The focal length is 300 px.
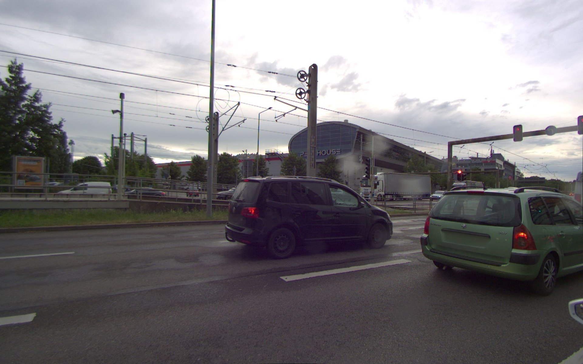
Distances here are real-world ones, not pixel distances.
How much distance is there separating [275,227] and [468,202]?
3456 millimetres

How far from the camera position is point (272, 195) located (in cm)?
611

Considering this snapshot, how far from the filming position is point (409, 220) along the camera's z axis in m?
13.5

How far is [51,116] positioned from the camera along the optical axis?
30.9m

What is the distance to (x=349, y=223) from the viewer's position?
691cm

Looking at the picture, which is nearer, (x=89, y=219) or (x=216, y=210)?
(x=216, y=210)

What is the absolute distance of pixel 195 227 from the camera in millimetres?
9529

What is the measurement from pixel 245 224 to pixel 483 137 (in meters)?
22.6

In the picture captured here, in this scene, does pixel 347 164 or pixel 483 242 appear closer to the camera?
pixel 483 242

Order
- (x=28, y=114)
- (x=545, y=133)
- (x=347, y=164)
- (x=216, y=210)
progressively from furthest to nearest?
(x=347, y=164) → (x=28, y=114) → (x=545, y=133) → (x=216, y=210)

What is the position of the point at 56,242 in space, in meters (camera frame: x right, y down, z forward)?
(-5.40, 1.28, 6.79)

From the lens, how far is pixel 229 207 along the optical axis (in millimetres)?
5659

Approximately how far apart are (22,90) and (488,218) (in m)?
38.8

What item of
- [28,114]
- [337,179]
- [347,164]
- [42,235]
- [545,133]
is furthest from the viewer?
[347,164]

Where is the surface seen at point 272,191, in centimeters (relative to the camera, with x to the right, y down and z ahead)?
(-44, 15, 621)

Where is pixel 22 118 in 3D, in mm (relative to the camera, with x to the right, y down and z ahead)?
(-25991, -6033, 28619)

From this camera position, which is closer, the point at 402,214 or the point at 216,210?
the point at 216,210

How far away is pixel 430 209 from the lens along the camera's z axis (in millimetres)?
5054

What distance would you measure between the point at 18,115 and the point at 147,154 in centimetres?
2302

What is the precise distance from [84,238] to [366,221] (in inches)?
273

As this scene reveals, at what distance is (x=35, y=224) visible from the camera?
854cm

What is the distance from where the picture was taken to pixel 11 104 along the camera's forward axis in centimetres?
2871

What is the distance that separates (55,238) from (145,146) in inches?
1636
